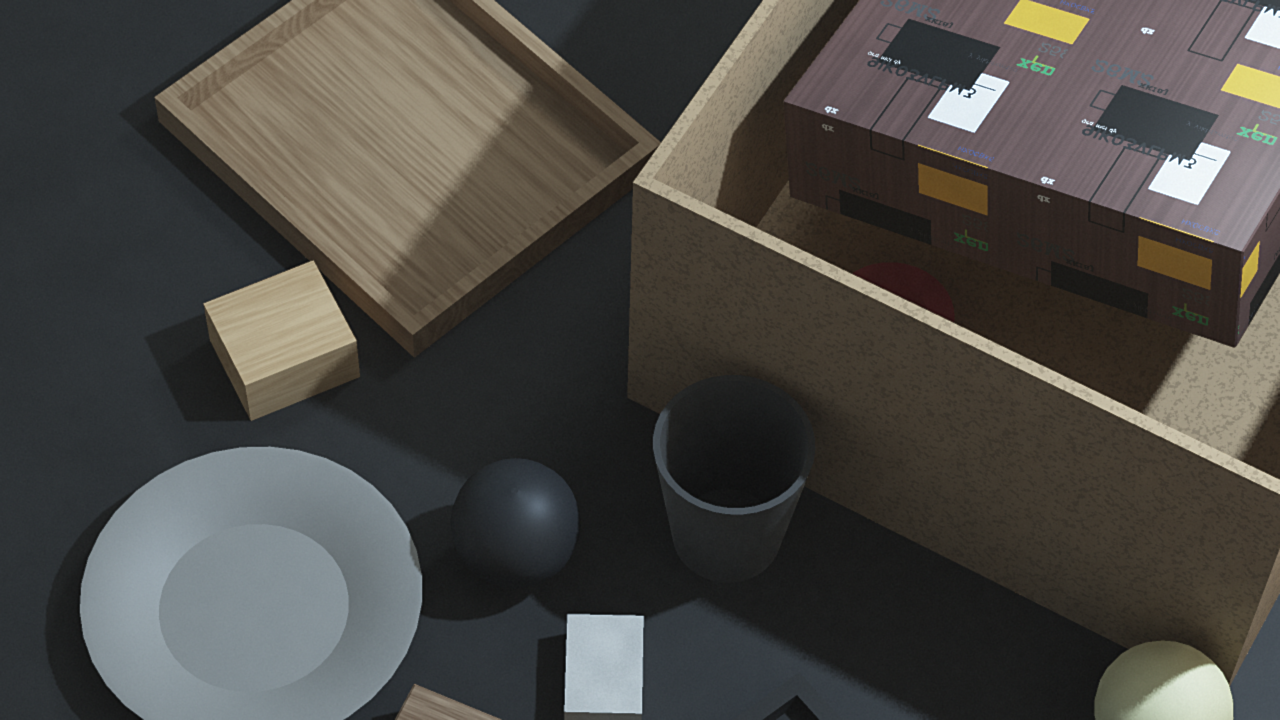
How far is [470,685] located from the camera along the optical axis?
1.42 metres

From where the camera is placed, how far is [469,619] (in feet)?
4.72

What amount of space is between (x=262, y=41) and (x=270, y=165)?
66 mm

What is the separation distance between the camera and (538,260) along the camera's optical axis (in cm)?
154.0

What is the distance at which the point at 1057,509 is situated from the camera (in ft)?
4.52

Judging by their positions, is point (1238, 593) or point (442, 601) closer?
point (1238, 593)

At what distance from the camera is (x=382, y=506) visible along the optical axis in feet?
4.76

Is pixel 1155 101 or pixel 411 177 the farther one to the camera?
pixel 411 177

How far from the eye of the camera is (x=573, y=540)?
56.00 inches

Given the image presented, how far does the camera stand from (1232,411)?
1.50 meters

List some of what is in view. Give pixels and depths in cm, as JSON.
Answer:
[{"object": "tray", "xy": [408, 148], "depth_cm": 157.1}]

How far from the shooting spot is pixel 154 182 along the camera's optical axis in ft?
5.12

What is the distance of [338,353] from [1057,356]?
331 mm

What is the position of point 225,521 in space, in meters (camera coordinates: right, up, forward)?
(-0.184, -0.072, 1.457)

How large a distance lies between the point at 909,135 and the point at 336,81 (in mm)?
331

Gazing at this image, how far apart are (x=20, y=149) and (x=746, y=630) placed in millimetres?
428

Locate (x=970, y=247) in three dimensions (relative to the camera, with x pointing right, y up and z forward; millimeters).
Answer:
(143, 49, 1417)

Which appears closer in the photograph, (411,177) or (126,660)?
(126,660)
